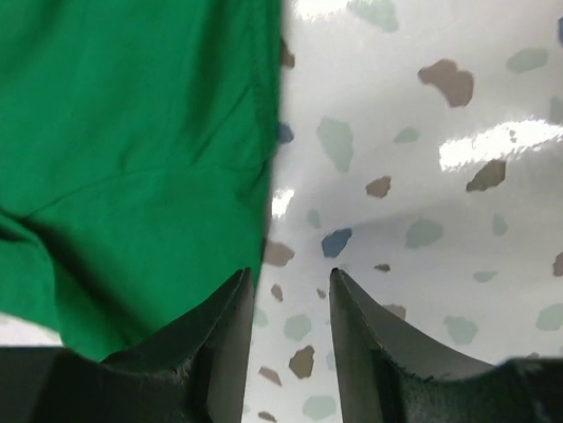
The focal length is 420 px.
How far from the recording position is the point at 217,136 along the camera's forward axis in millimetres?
164

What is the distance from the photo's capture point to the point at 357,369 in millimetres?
85

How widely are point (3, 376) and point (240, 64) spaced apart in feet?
0.451

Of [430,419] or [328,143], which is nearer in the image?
[430,419]

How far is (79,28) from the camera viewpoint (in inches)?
6.51

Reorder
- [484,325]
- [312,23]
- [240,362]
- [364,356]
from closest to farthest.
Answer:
1. [364,356]
2. [240,362]
3. [312,23]
4. [484,325]

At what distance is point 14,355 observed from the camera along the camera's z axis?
0.034m

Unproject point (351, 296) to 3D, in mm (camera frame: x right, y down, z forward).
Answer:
(19, 23, 113)

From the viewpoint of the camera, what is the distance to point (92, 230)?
0.653ft

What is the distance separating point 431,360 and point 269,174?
11.1cm

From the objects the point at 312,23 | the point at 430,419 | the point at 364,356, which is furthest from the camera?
the point at 312,23

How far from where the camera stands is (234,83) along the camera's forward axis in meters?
0.156

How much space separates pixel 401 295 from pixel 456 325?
0.026 m

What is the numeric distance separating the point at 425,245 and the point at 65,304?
16.4 cm

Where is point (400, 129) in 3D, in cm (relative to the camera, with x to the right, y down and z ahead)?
(4.3, -2.9, 14.9)

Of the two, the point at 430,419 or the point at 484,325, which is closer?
the point at 430,419

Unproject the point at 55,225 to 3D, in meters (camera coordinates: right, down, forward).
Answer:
(-0.109, 0.007, 0.203)

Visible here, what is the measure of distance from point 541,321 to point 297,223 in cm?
10.4

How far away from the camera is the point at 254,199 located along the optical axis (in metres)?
0.171

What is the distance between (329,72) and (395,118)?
0.028m

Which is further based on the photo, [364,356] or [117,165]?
[117,165]

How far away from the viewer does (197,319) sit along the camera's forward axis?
0.096 m

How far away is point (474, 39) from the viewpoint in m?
0.133
